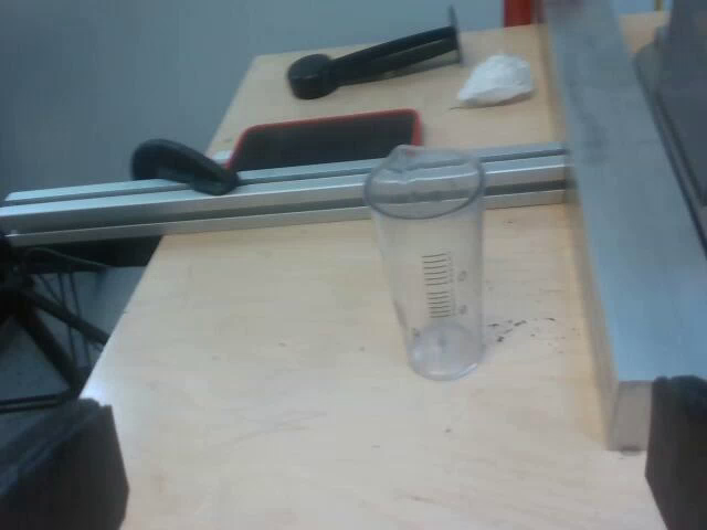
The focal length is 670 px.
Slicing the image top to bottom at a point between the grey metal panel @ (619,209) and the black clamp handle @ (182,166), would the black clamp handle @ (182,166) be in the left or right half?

Left

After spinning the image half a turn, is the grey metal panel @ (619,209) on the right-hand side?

No

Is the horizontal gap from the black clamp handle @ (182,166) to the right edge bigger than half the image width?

Yes

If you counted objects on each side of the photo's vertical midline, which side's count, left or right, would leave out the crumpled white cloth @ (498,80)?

Left

